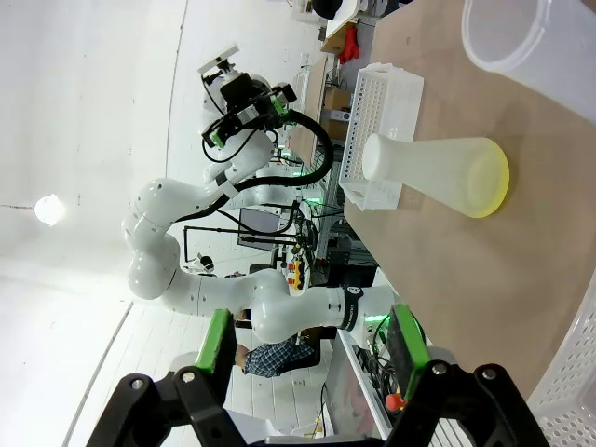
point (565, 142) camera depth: 0.26m
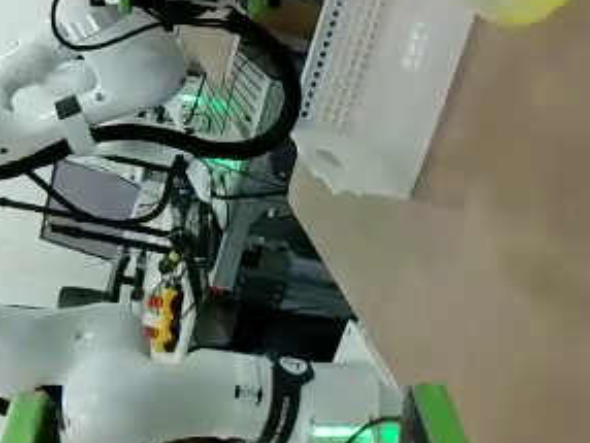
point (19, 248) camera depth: 4.30m
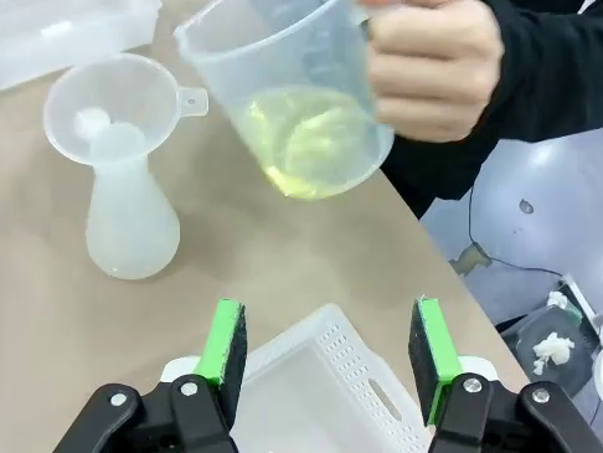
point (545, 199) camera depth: 1.96m
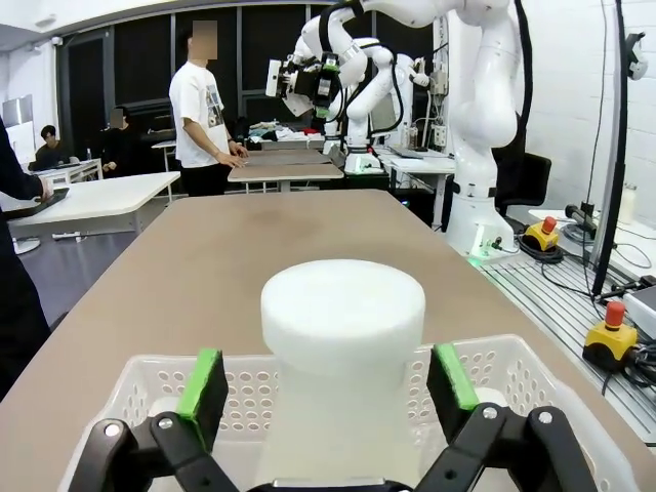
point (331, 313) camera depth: 0.10m
